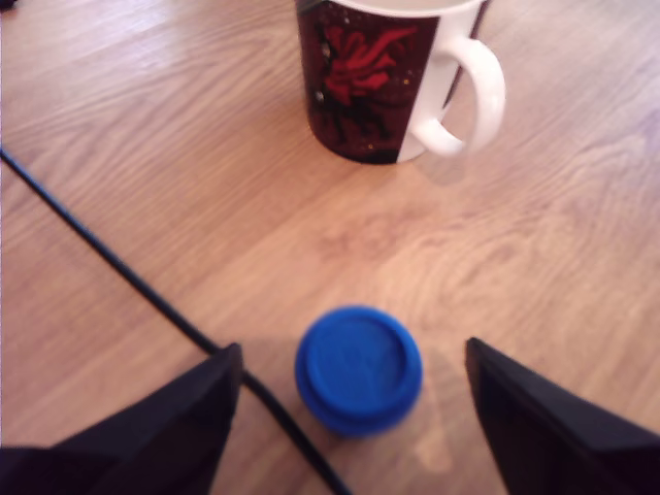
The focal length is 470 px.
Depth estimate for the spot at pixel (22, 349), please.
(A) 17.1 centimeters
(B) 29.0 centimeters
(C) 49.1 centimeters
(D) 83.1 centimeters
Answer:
A
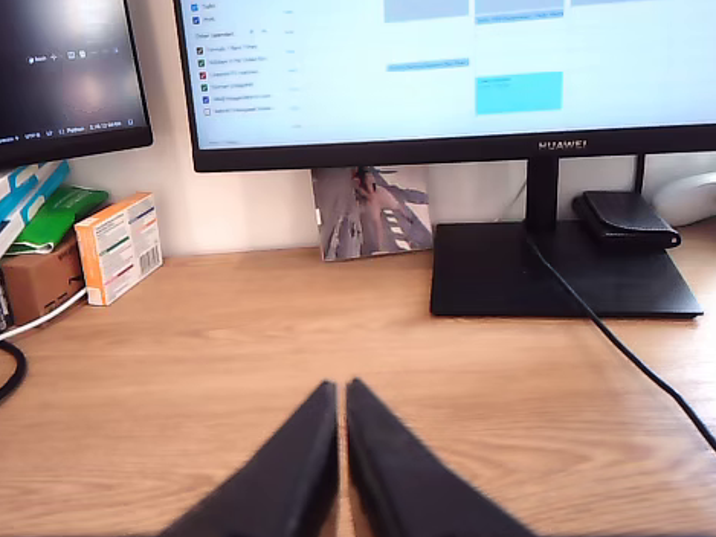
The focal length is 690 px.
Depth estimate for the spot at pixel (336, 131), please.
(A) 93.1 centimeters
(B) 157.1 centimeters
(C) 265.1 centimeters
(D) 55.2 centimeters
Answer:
D
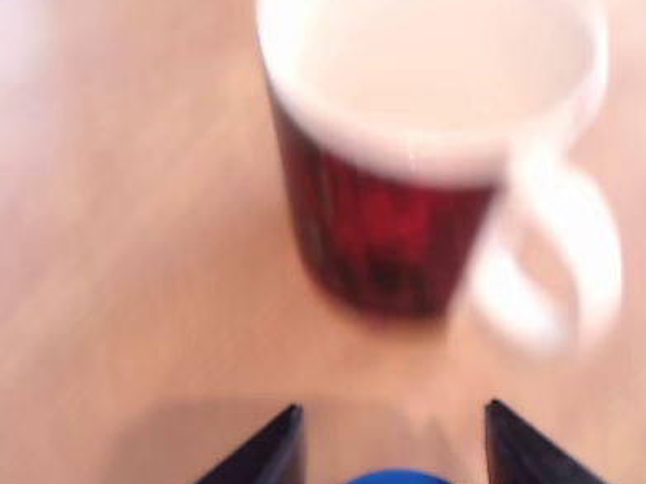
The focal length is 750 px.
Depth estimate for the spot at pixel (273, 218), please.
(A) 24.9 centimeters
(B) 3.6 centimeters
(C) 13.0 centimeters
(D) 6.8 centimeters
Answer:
A
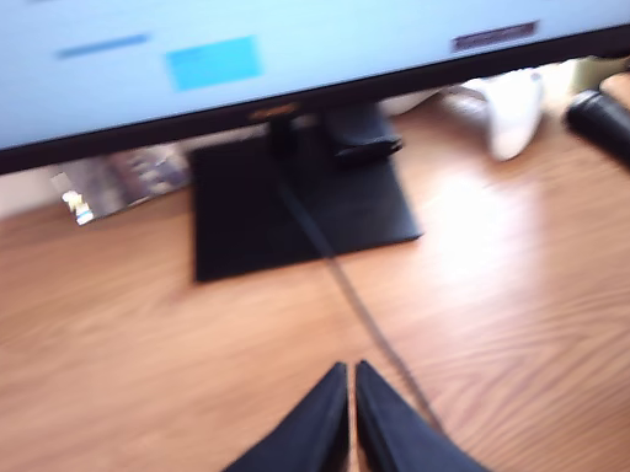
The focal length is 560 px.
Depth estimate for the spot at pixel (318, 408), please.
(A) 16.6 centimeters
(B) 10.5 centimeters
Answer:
B
